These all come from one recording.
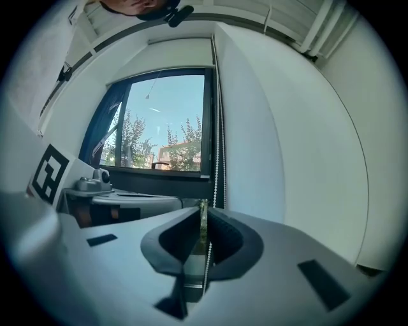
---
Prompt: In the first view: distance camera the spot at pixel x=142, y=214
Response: 3.1 inches

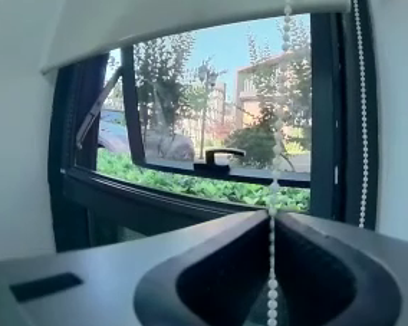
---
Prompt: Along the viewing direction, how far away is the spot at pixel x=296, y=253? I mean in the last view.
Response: 3.5 inches

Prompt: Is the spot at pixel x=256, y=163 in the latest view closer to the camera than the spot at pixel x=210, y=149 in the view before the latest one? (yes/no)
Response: no

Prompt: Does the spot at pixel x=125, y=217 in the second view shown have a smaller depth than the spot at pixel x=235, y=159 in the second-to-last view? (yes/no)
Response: no

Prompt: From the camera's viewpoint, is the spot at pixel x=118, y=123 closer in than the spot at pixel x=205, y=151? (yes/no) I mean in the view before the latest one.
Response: no

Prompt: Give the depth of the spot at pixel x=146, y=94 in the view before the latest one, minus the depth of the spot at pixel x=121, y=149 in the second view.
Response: -10.2 inches

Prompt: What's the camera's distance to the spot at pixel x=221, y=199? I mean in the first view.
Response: 11.2 inches

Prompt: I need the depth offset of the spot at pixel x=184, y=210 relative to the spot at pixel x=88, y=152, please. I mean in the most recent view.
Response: -12.2 inches

